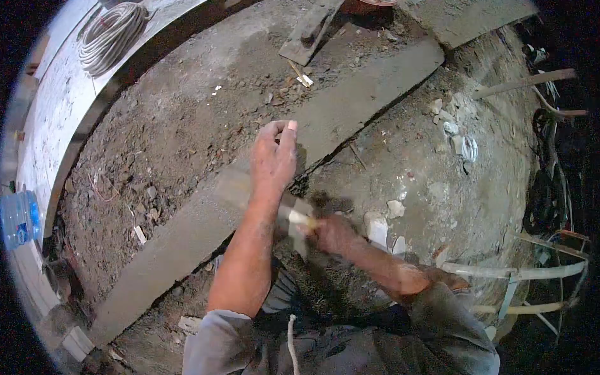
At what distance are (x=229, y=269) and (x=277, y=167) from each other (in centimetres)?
16.2

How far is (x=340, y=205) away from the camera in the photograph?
2.133 ft

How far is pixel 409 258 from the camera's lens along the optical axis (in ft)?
2.340

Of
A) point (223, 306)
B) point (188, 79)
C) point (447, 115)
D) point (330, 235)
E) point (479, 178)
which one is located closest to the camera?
point (223, 306)

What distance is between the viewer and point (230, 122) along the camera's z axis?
1.790ft

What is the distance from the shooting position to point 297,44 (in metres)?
0.533

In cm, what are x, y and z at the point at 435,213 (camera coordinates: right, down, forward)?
(61.5, 11.4, 72.7)

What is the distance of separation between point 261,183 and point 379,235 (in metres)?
0.535

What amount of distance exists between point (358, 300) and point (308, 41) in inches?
29.20

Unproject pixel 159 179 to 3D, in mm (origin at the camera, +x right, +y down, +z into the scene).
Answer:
(-460, -27, 522)

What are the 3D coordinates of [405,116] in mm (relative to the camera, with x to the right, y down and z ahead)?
(413, -280, 651)

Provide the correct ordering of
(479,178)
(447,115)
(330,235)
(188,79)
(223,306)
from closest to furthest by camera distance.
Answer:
(223,306), (330,235), (188,79), (447,115), (479,178)

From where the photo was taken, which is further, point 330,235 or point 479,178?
point 479,178

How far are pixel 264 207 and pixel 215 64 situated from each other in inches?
22.25

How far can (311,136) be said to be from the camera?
487mm

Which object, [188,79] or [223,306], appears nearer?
[223,306]

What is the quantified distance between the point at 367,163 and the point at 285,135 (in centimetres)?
43.4

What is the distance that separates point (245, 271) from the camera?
255 mm

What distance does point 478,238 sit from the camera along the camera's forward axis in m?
0.841

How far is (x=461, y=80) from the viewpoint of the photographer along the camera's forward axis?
0.718 m

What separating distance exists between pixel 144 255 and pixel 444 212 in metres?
1.275

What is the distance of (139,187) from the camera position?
0.496 meters

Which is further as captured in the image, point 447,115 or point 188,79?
point 447,115
